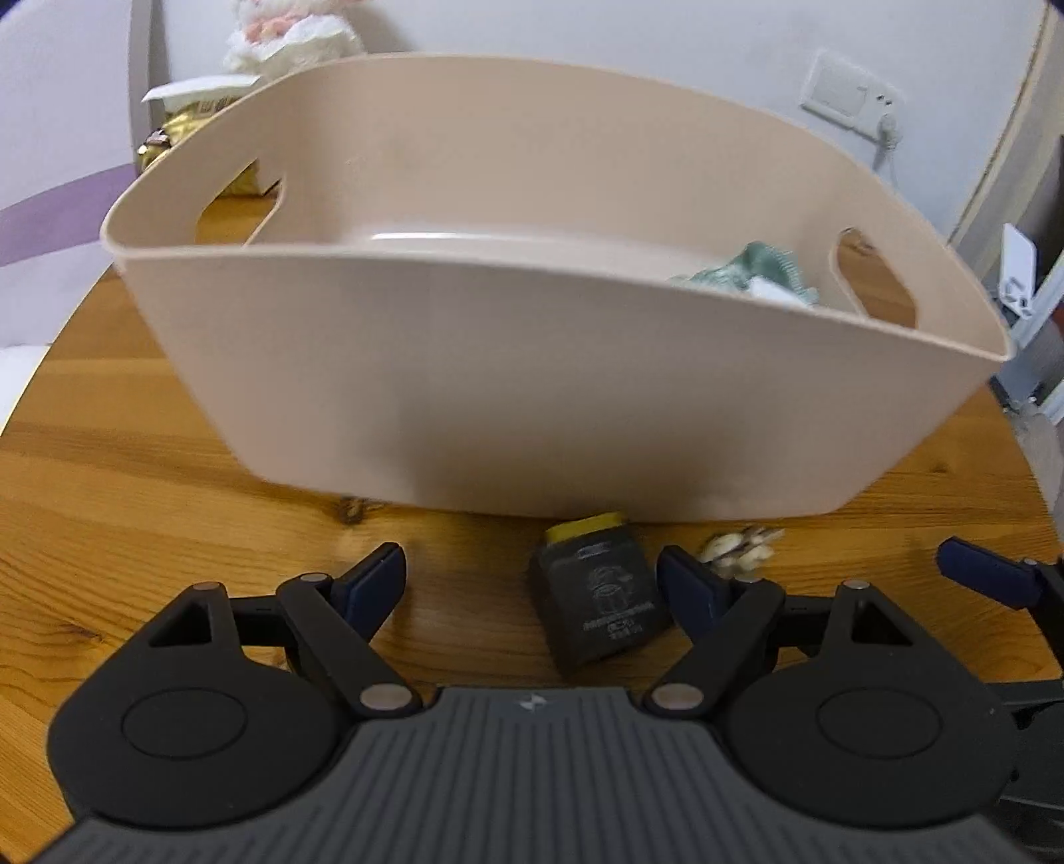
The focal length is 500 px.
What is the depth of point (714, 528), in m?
0.193
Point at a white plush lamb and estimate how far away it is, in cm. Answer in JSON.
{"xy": [316, 40], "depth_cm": 30.1}
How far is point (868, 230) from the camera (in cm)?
19.7
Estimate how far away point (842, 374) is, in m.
0.104
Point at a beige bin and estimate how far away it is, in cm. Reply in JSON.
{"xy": [452, 319], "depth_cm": 9.3}
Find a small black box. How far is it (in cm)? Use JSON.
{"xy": [596, 598], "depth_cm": 14.1}
